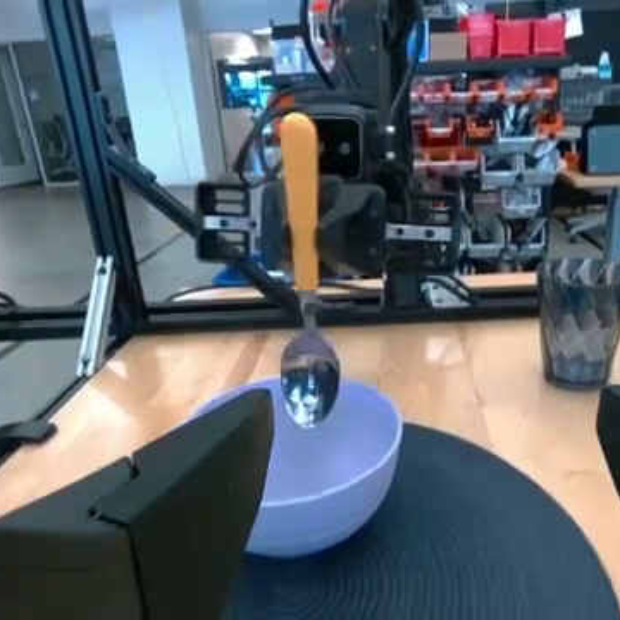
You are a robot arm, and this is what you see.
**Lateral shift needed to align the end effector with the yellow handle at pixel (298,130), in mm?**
51 left

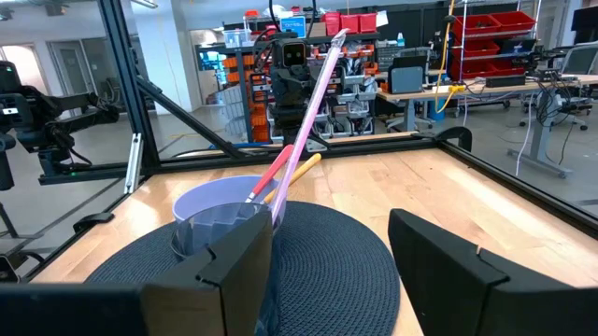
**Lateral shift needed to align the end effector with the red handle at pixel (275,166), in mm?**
48 left

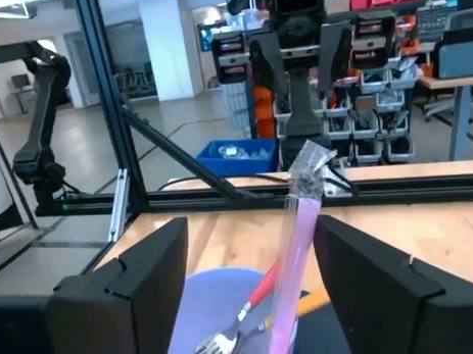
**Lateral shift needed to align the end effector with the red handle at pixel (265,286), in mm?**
38 right

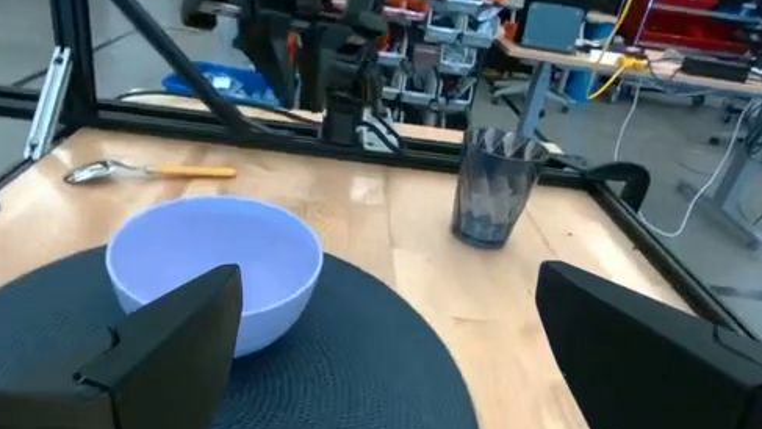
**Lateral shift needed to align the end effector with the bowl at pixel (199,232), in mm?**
125 left

